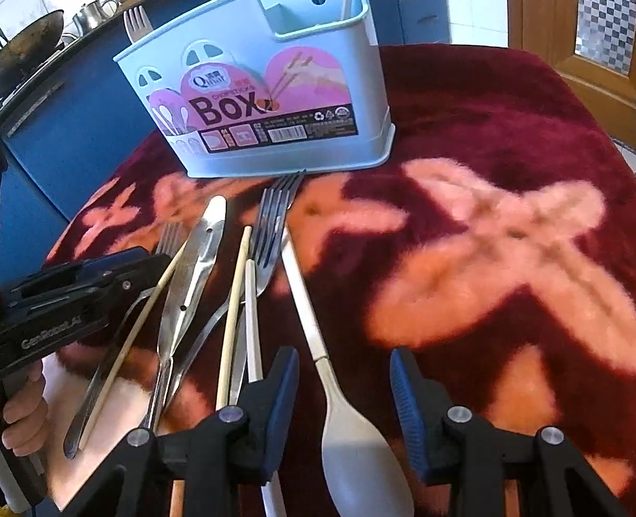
In this picture, how far from the camera is point (455, 99)? Tell me briefly. Answer: Roughly 25.0 centimetres from the viewpoint.
How far apart, point to point, are point (99, 419) and point (367, 399)? Tell me briefly. Answer: Estimated: 16.1 centimetres.
In this picture, how far from the camera is point (99, 419)? Answer in a sentence. Answer: I'd say 14.2 centimetres.
